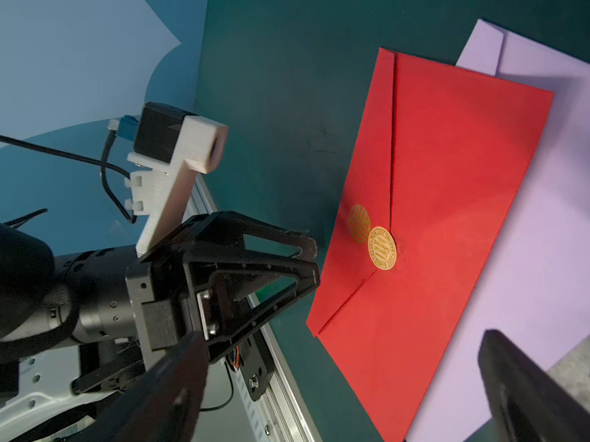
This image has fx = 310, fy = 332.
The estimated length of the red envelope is 0.227 m.
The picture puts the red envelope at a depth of 0.170 m.
